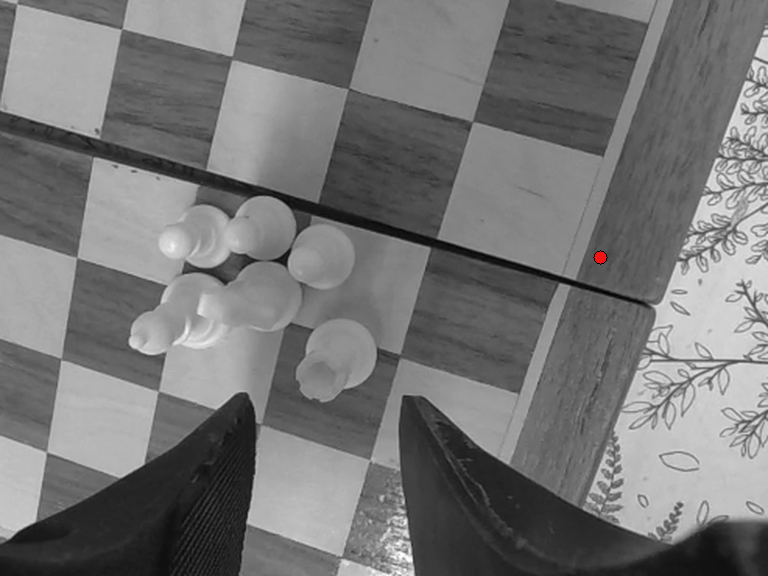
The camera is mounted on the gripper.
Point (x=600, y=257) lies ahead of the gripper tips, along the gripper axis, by 3.2 cm.
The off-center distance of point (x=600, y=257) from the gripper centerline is 6.4 cm to the right.
